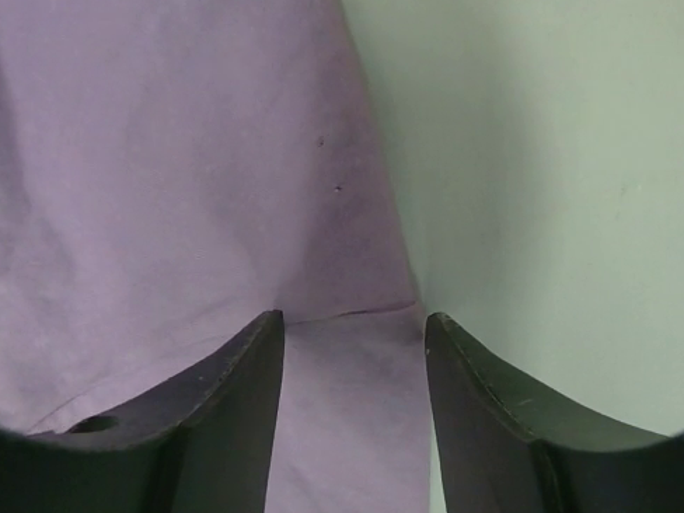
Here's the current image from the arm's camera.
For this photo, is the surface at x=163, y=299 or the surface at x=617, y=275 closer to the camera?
surface at x=617, y=275

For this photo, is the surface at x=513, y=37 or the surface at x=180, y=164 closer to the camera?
surface at x=513, y=37

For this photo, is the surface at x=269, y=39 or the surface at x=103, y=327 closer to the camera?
surface at x=269, y=39

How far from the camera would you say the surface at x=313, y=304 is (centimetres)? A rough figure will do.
16

